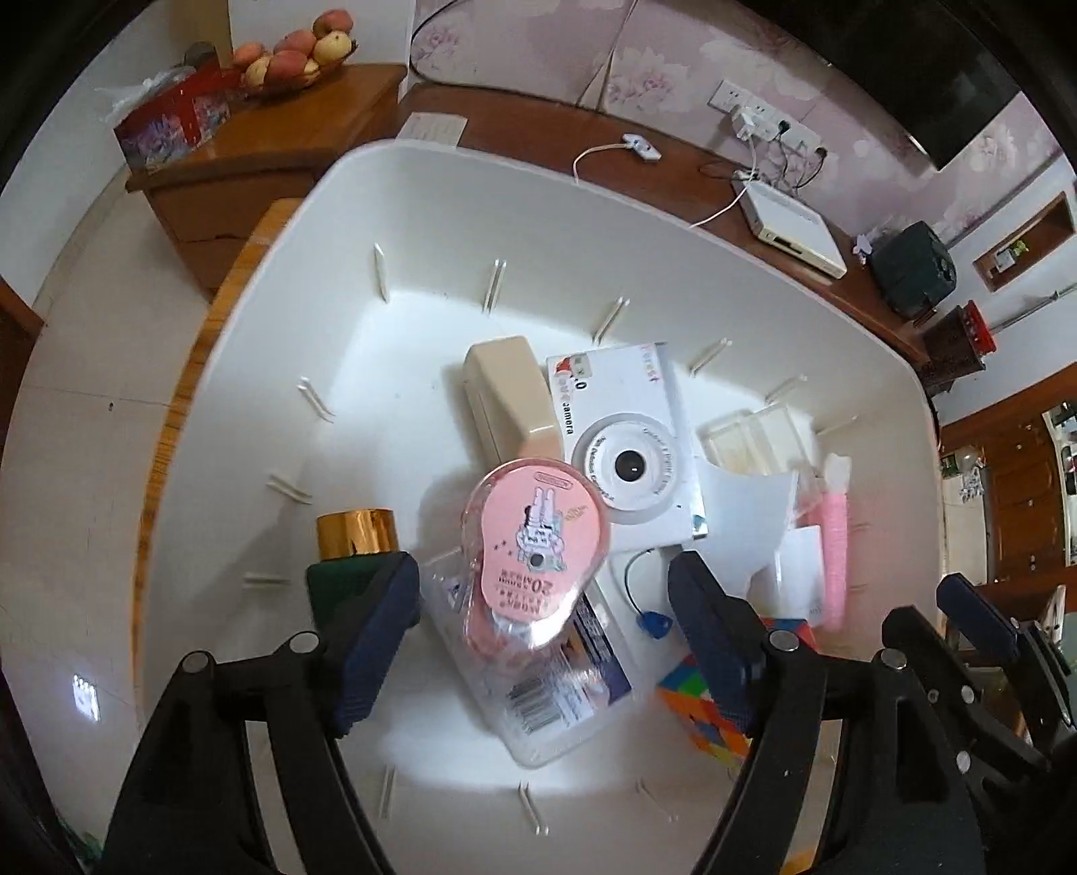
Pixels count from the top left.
<question>I'm wondering whether the pink correction tape dispenser is less wide than 0.02 metres.</question>
<answer>no</answer>
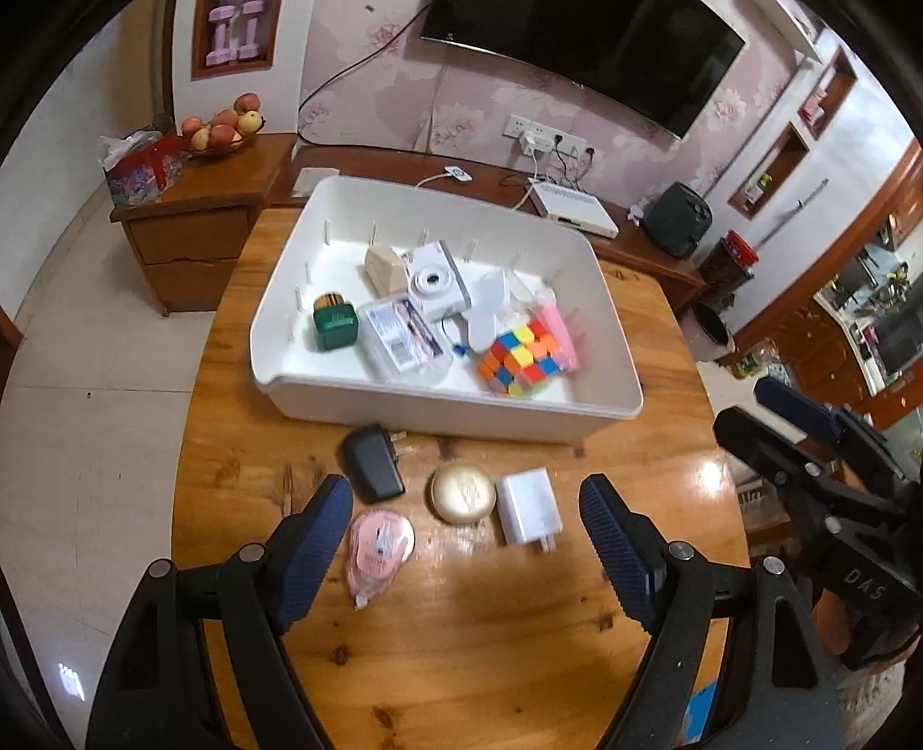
<question>I'm wondering whether the colourful cube at pixel (520, 363) is less wide than 0.097 metres.</question>
<answer>yes</answer>
